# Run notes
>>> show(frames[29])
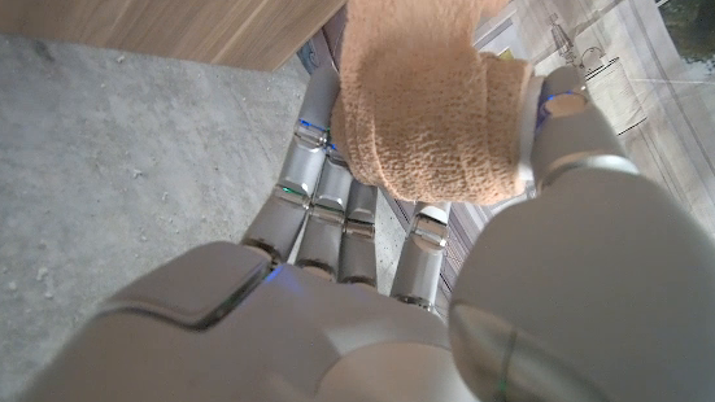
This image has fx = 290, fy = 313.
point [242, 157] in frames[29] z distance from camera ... 552mm
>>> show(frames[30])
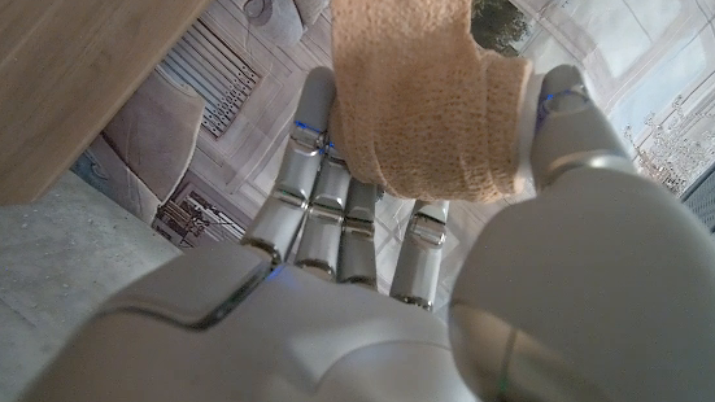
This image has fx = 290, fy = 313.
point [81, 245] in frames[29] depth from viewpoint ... 332mm
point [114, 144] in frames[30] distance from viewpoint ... 551mm
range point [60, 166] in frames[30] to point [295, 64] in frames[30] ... 424mm
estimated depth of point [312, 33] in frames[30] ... 557mm
